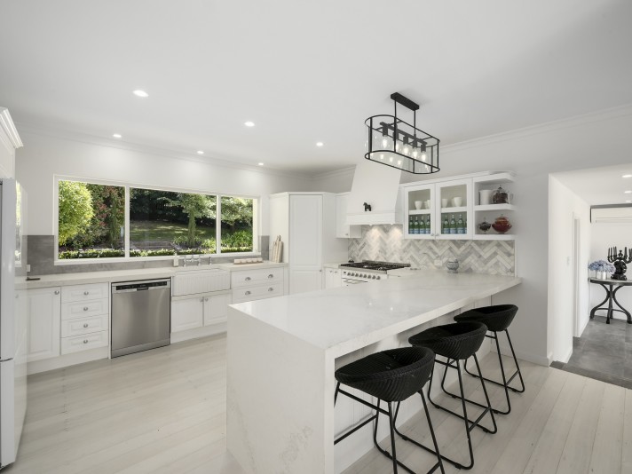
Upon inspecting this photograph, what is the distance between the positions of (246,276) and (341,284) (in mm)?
1463

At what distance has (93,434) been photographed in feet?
7.49

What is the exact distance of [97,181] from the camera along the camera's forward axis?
13.1ft

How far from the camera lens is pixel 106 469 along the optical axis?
1.94 metres

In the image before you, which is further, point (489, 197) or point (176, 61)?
point (489, 197)

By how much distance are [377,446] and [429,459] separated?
0.33 metres

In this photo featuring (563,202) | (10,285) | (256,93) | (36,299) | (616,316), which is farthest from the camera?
(616,316)

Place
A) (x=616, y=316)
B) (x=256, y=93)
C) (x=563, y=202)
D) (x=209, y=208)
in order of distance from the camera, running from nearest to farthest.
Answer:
(x=256, y=93)
(x=563, y=202)
(x=209, y=208)
(x=616, y=316)

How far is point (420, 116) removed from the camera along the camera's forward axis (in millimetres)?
3068

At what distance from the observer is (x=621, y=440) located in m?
2.08

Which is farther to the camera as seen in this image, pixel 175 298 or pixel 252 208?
pixel 252 208

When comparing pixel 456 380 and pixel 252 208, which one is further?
pixel 252 208

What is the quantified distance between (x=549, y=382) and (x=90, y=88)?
4896mm

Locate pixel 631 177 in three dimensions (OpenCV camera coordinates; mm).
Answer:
(3635, -689, 3412)

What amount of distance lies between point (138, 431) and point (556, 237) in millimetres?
4508

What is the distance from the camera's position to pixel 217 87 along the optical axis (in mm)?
2545

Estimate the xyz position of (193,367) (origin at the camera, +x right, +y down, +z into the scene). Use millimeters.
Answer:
(-1319, 1422, 3390)

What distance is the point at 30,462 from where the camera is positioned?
201 centimetres

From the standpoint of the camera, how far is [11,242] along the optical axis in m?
1.97

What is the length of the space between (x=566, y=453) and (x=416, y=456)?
3.29ft

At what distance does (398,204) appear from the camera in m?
4.35

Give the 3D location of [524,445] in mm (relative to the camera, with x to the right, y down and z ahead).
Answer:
(1418, 1416, 2042)

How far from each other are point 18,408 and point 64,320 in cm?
143
